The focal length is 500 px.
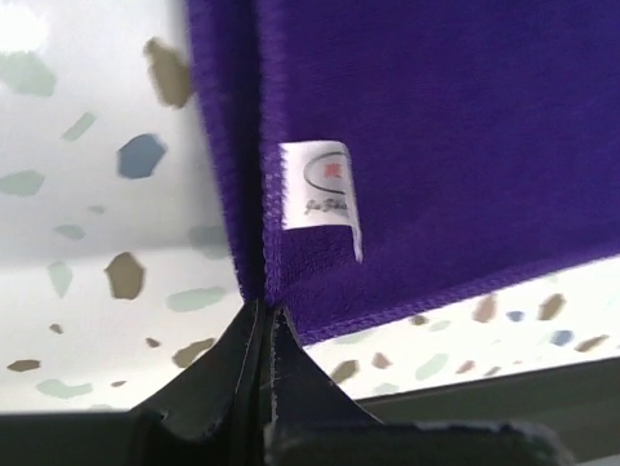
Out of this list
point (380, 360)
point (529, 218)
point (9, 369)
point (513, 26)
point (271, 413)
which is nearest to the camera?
point (271, 413)

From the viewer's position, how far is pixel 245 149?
0.486 feet

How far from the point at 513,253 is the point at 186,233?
12.8 centimetres

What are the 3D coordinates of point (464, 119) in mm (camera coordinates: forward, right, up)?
(164, 50, 37)

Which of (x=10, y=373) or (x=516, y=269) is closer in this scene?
(x=10, y=373)

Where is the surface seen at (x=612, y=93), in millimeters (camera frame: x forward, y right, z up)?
(178, 106, 49)

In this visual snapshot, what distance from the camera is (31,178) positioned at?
0.14 m

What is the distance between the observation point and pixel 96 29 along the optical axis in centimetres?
12.3

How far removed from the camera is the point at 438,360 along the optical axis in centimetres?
25.3

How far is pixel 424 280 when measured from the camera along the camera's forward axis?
7.55 inches

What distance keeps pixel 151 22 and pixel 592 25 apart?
0.13 m

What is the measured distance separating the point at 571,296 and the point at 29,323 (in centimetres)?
24.2

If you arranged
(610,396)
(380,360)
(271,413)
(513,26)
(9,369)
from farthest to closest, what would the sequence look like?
(610,396) > (380,360) > (9,369) > (513,26) > (271,413)

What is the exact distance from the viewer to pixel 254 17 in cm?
13.0

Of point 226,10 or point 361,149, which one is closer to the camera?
point 226,10

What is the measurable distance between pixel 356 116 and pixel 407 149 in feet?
0.07

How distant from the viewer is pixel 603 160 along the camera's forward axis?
0.19 metres

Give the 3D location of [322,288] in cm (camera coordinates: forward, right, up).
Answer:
(17.6, 0.4, -1.9)

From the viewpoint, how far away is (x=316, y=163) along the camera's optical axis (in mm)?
154

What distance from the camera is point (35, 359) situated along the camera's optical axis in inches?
6.99

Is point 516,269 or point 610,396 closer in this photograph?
point 516,269

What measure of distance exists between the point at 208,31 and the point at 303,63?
0.090 ft
